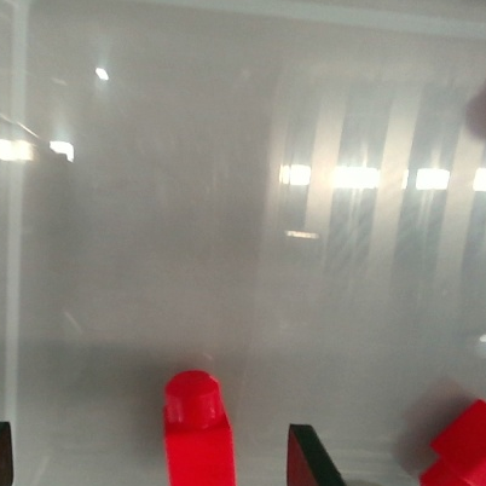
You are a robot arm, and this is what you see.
* **the red block sideways correction:** right: 0.8 inches
